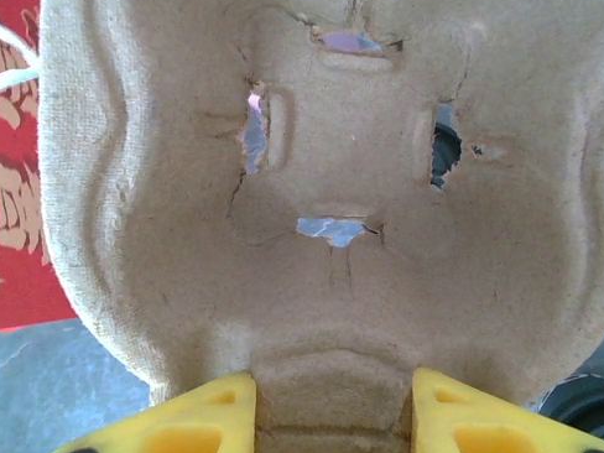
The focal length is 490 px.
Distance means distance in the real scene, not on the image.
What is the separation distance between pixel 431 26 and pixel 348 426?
7.7 centimetres

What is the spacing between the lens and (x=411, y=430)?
0.08 m

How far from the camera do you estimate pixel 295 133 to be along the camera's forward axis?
105 millimetres

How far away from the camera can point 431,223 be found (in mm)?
109

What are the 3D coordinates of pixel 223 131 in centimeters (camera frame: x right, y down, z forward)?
(-1.6, -1.9, 9.9)

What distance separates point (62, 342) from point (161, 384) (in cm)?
44.4

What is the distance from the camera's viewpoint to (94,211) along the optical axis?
8.2 cm

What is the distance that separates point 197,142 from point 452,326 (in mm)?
61

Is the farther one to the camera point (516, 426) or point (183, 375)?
point (183, 375)

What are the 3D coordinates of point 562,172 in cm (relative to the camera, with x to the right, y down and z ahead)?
(4.7, -1.0, 8.3)

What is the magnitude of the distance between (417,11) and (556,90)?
0.03 m

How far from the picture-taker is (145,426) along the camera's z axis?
0.07 m

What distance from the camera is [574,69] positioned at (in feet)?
0.26

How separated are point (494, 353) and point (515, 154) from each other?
39mm

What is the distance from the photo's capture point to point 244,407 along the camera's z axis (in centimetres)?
7.7

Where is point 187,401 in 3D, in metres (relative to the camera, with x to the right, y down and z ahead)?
(-0.018, 0.028, 0.079)

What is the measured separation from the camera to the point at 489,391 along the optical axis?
0.288 feet

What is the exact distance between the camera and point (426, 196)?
0.360ft

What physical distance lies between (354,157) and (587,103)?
0.05 m

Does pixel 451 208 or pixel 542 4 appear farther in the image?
pixel 451 208

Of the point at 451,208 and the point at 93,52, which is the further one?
the point at 451,208
